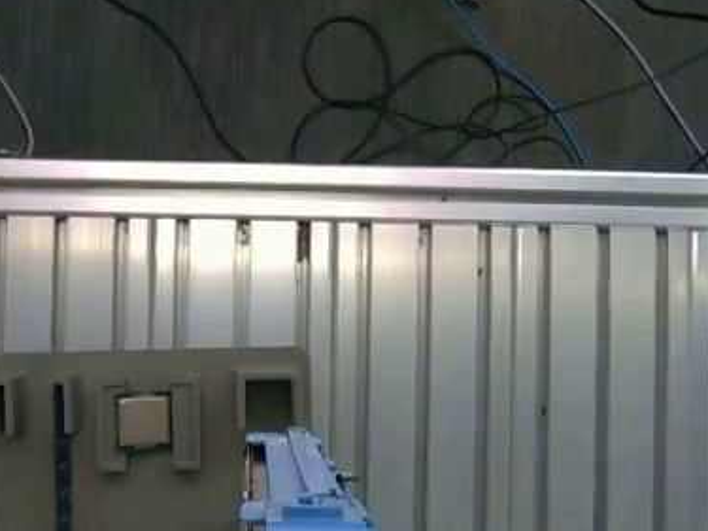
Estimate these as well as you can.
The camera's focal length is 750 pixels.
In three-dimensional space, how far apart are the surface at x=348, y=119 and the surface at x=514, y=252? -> 0.893 metres
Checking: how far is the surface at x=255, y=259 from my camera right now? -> 0.491 metres
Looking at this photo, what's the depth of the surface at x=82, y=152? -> 1.294 metres
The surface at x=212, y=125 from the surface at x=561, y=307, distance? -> 0.943 metres
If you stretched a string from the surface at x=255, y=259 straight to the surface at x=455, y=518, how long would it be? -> 0.215 metres
